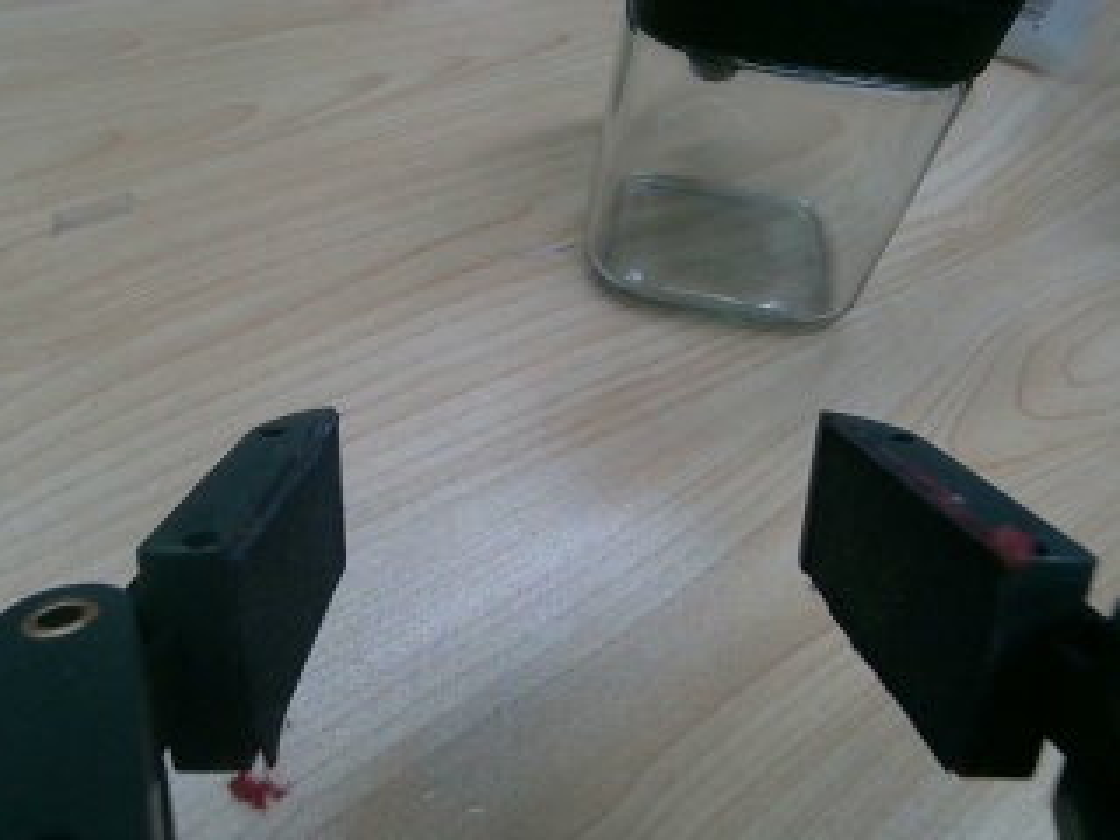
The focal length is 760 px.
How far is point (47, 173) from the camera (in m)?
0.219
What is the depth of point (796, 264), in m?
0.186
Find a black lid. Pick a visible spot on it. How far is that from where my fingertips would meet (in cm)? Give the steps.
Where the fingertips would meet: pixel (573, 464), depth: about 11.2 cm
Black lid: pixel (897, 40), depth: about 15.0 cm
Ahead = object depth - fingertip depth = 15.0 - 11.2 = 3.8 cm
Right of the fingertips: about 6.8 cm
Down from the fingertips: about -8.2 cm
Distance = sqrt(ahead^2 + right^2 + down^2) = sqrt(3.8^2 + 6.8^2 + (-8.2)^2) = 11.3 cm
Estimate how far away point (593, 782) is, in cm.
12.0
